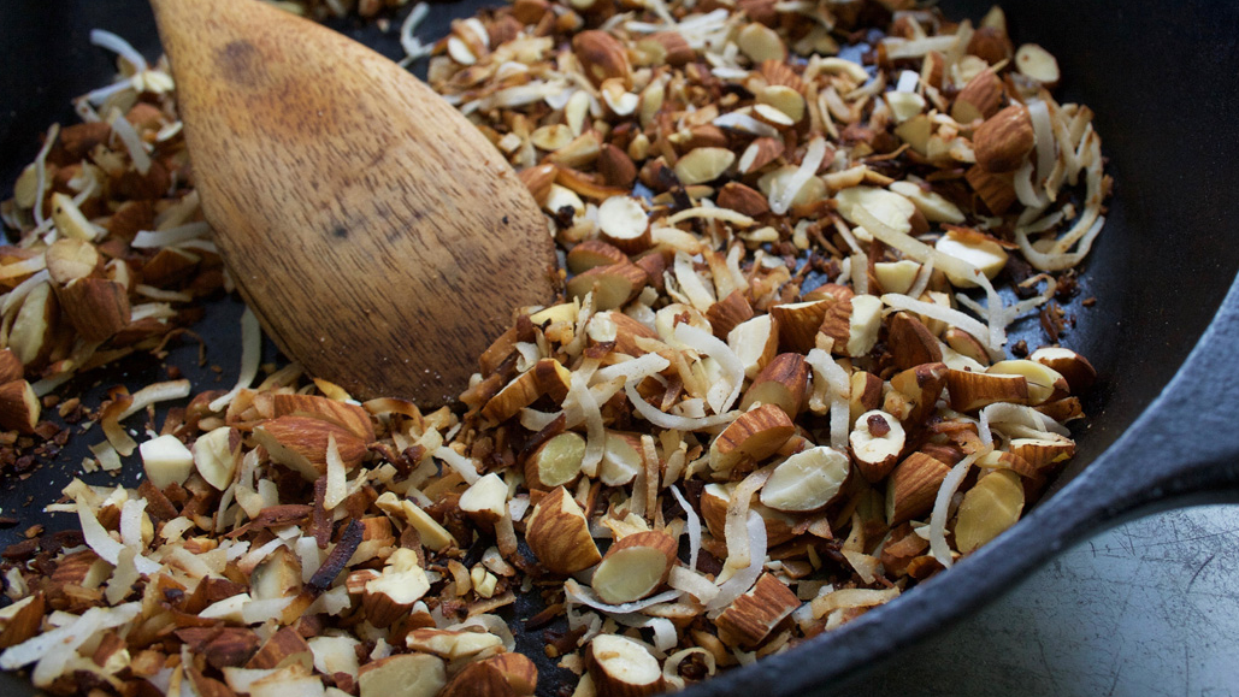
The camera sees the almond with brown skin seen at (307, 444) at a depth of 19 cm.
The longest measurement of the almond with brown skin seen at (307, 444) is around 2 cm.
